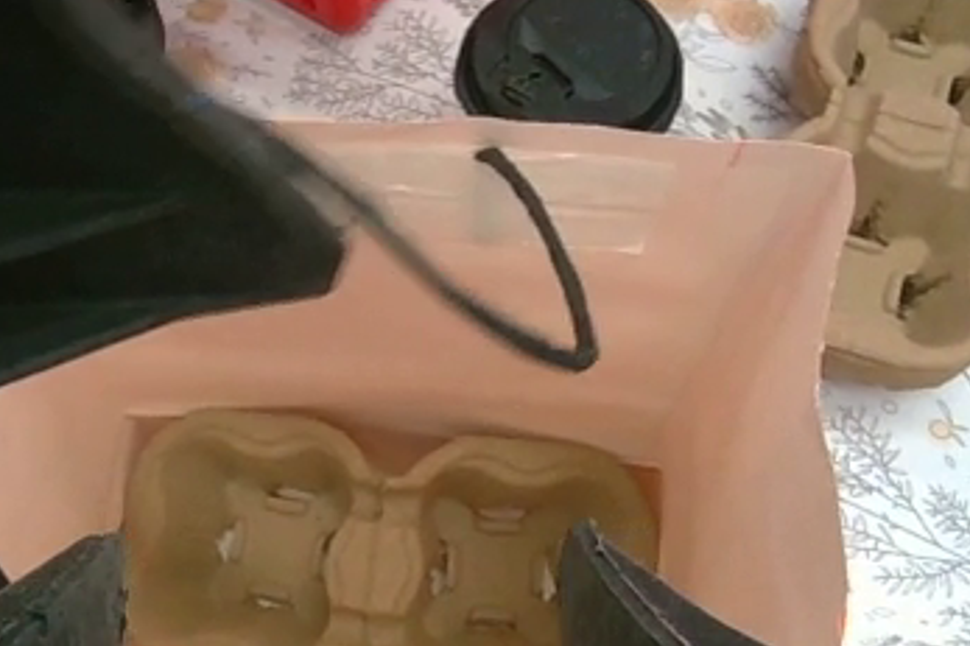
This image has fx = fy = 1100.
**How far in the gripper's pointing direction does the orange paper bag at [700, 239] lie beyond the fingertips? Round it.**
11 cm

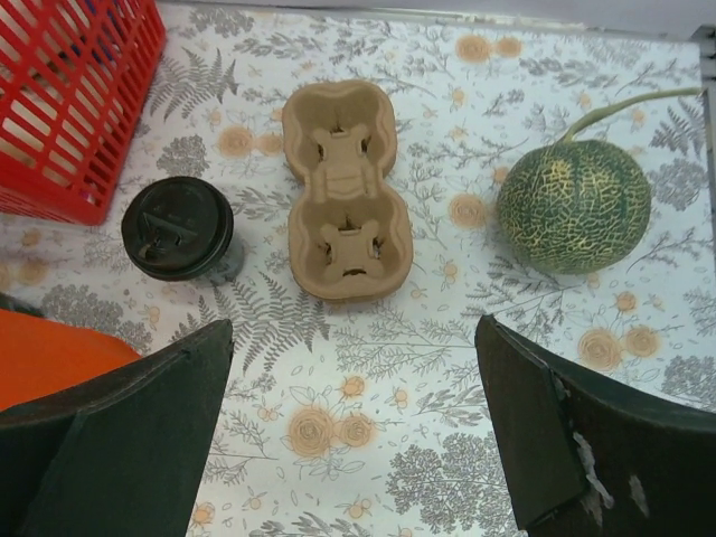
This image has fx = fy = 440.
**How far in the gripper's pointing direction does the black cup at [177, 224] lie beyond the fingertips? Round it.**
17 cm

